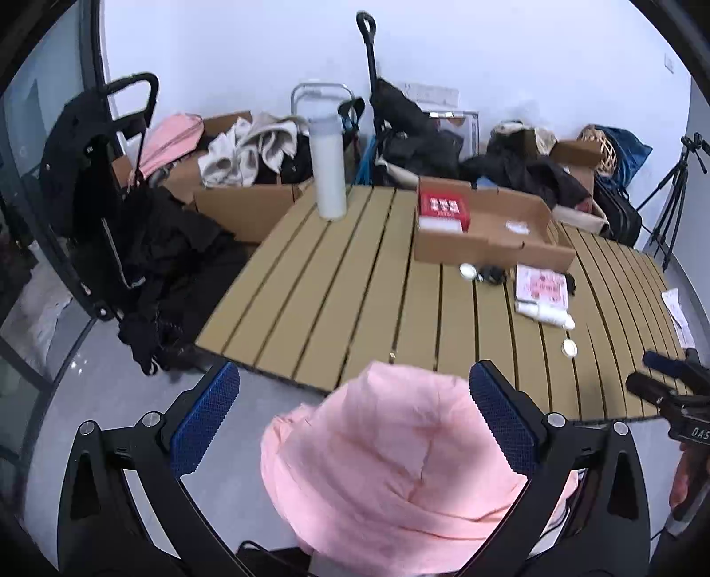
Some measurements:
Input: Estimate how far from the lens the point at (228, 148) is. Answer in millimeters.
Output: 708 mm
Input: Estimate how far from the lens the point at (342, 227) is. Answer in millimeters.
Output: 548 mm
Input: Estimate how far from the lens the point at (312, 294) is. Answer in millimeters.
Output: 426 mm
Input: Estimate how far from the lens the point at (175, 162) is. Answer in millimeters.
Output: 957 mm
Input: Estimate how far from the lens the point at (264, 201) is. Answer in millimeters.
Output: 716 mm
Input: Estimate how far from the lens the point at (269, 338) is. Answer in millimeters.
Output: 373 mm
